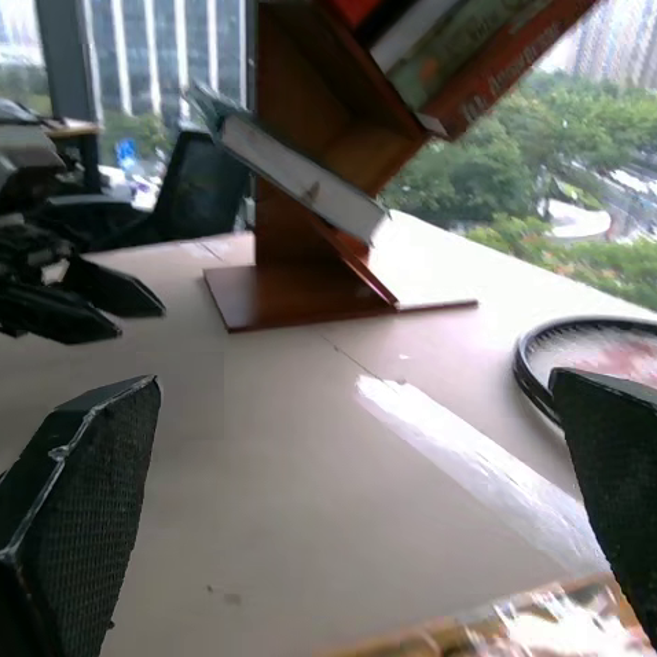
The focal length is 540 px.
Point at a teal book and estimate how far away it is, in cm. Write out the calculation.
Position in the image: (286, 158)
Endpoints: (270, 180), (292, 149)
Apparent size = √((292 - 270)² + (180 - 149)²) = 38 px
Physical size ≈ 3.3 cm
Depth = focal length · physical size / apparent size = 540 · 3.3 / 38 = 46.9 cm
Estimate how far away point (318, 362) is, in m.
0.487
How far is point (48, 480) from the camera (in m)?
0.064
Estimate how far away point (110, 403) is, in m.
0.081
